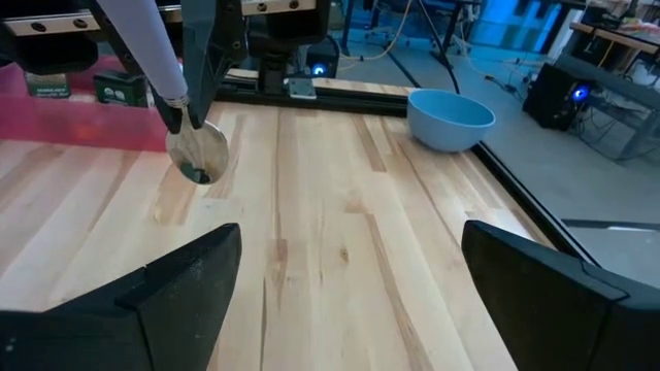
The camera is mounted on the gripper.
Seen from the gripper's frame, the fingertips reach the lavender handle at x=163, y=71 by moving 7.7 centimetres left, 5.1 centimetres up and 4.6 centimetres forward.
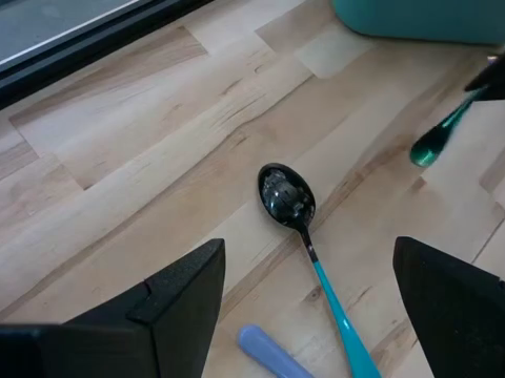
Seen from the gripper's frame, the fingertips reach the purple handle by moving 2.5 centimetres left, 13.1 centimetres down and 9.4 centimetres forward.
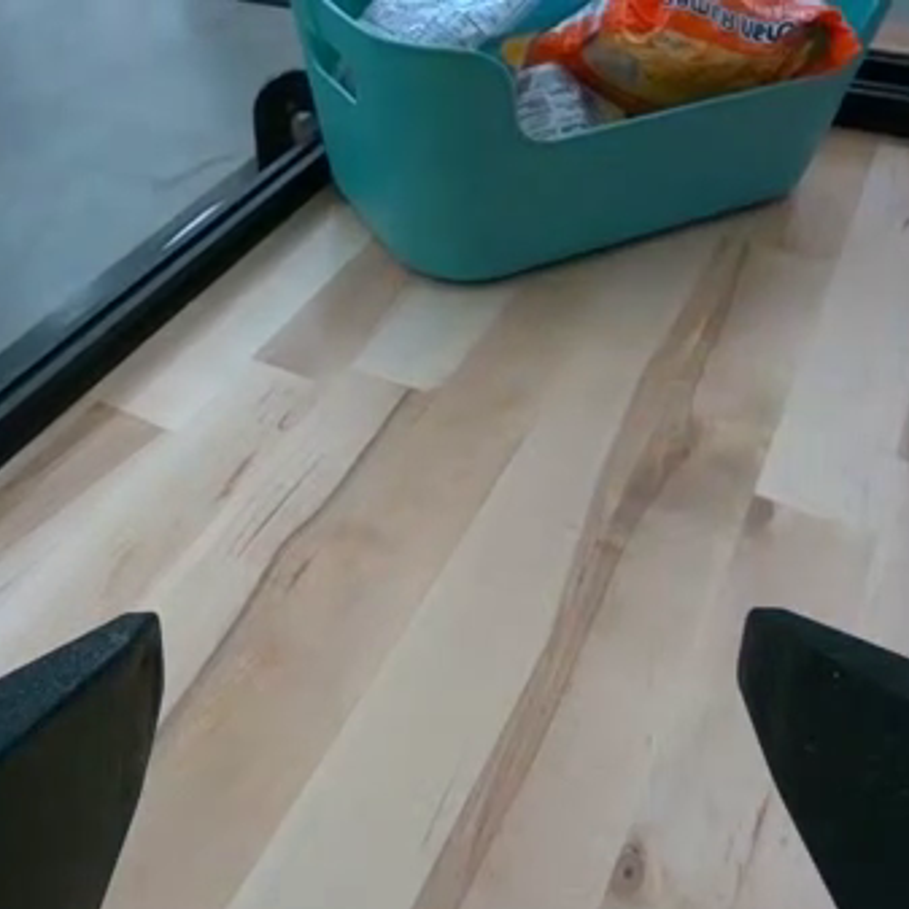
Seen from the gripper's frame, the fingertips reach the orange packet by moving 11.5 centimetres right, 10.7 centimetres up and 32.5 centimetres forward.
